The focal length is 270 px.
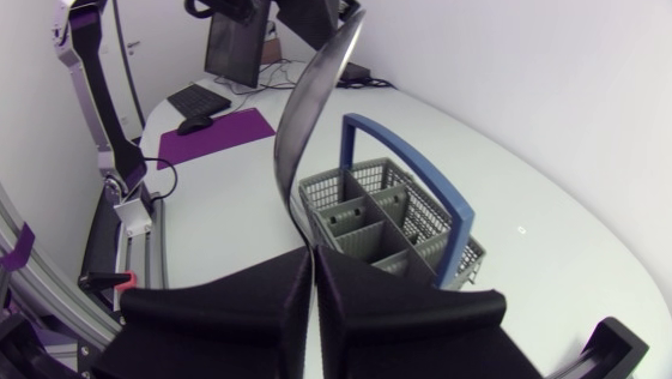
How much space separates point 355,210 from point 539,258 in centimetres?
36.7

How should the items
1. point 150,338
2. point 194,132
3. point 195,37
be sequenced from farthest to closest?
point 195,37, point 194,132, point 150,338

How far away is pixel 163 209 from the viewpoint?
47.9cm

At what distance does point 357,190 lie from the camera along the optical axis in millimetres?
373

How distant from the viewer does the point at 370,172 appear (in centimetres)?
42.9

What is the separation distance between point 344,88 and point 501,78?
618 millimetres

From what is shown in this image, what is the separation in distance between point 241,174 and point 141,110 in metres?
2.456

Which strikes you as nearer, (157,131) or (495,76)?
(495,76)

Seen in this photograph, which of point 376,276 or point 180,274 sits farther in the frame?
point 180,274

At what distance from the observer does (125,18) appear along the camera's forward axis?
155.7cm

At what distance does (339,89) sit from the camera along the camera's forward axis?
104.0cm

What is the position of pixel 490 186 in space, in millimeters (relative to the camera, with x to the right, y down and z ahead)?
(354, -4, 553)

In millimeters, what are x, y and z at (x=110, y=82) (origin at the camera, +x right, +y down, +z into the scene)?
(-2184, -1037, 1824)

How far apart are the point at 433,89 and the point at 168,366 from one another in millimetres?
1011

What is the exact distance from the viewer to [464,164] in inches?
24.36

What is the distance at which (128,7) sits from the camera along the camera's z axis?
1.509 meters

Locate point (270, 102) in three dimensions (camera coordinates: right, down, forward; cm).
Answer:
(-23.9, -31.8, 94.1)

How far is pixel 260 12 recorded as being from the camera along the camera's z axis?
784 millimetres

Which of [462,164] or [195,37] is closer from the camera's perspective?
[462,164]

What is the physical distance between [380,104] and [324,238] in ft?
2.311

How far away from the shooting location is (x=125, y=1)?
57.28 inches

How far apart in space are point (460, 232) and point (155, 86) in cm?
283.1

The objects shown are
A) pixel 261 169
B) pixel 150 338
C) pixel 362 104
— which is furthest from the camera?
pixel 362 104
